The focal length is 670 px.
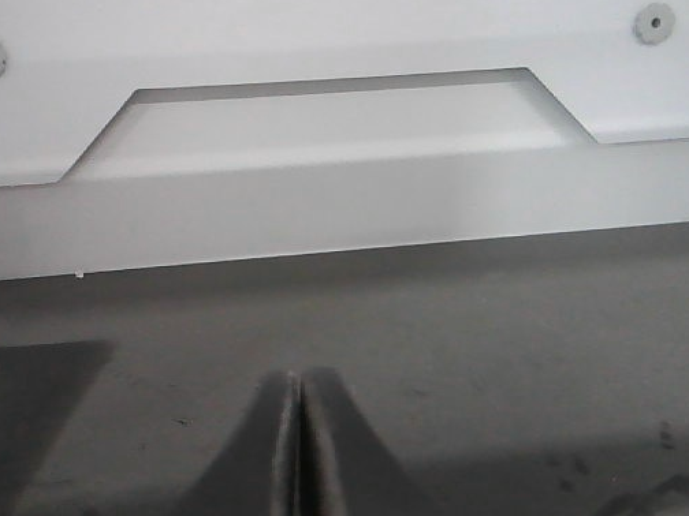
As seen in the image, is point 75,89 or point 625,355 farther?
point 75,89

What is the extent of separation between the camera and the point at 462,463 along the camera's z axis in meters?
0.472

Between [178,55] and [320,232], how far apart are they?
306 millimetres

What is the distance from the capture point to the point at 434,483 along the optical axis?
1.477ft

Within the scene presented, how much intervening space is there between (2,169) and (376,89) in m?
0.496

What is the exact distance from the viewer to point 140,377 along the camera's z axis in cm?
60.5

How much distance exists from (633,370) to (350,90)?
0.494m

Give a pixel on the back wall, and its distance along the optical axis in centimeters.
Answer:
(315, 71), 86.0 centimeters

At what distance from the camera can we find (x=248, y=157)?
0.896 metres

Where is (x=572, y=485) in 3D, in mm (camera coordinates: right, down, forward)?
(145, 146, 447)

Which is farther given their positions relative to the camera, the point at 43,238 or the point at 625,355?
the point at 43,238

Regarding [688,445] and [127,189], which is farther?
[127,189]

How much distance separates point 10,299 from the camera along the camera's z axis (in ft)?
2.667

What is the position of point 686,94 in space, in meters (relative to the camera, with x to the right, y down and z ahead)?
(0.469, -0.225, 0.961)

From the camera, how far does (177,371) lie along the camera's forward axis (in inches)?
24.14

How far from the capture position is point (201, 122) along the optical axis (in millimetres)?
869

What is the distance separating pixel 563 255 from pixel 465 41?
30.9 centimetres

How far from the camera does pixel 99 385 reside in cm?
59.1
